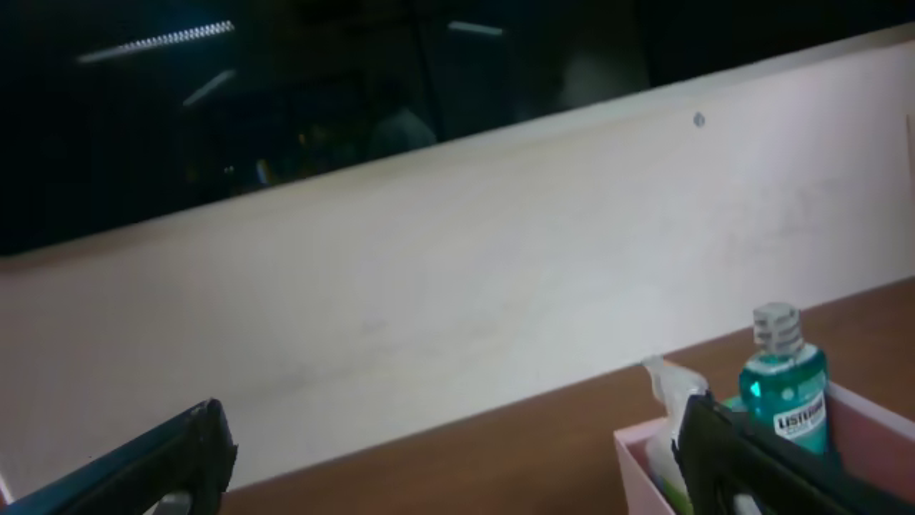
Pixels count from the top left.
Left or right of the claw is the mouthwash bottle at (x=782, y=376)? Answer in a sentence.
To grasp the mouthwash bottle at (x=782, y=376), the jaws have to slide right.
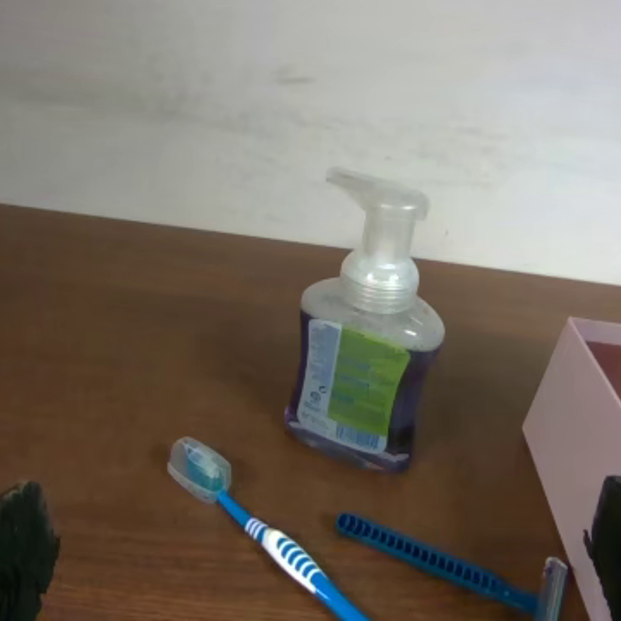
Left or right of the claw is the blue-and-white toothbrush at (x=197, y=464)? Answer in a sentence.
To grasp the blue-and-white toothbrush at (x=197, y=464), the jaws have to slide left.
